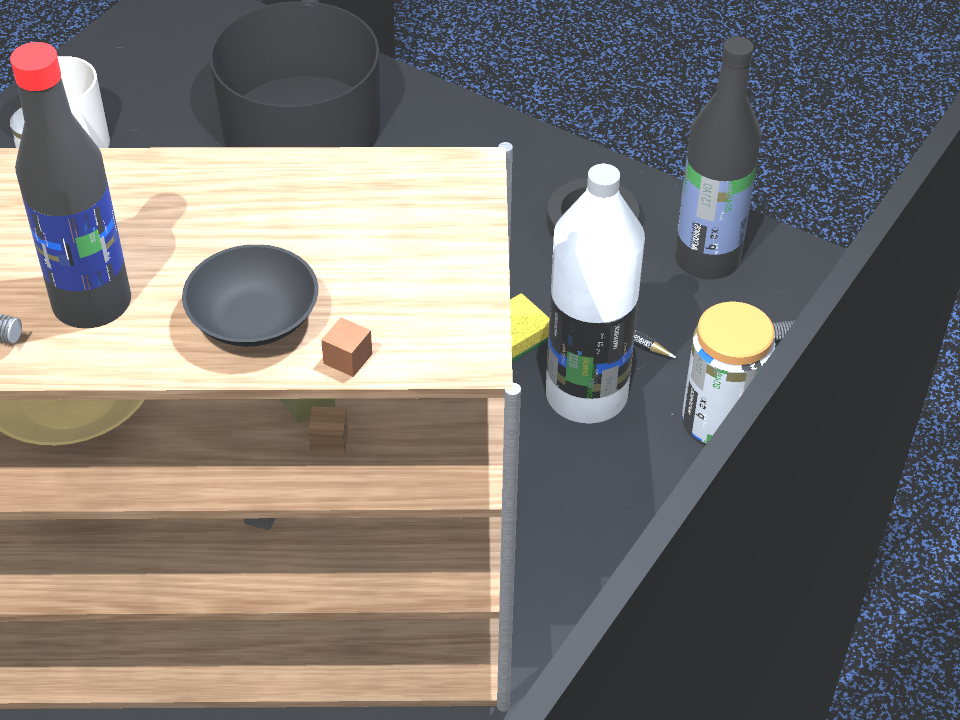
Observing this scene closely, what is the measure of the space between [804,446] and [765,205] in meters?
1.93

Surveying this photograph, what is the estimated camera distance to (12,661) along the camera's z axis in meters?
1.59

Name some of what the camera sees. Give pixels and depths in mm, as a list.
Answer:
- pot (297, 72): 2165 mm

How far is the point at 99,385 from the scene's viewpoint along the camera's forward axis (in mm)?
1239

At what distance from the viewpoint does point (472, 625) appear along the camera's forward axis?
1.62 m

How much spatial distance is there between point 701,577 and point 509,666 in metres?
0.23

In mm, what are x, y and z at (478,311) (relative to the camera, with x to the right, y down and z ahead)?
(-1, -37, 1290)

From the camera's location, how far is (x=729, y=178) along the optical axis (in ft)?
5.99

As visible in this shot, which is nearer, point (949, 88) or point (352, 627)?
point (352, 627)

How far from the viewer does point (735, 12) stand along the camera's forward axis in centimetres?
381.3

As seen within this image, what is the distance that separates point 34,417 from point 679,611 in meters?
0.55

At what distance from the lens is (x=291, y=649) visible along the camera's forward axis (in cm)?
159.9

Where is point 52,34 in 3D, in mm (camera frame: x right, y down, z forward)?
(-937, -714, 3747)

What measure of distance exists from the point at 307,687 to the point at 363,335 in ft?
1.54

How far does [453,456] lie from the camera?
1382 millimetres

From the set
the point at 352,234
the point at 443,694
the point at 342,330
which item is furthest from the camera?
the point at 443,694

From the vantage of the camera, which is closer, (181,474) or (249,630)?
(181,474)

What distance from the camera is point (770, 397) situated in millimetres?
1313
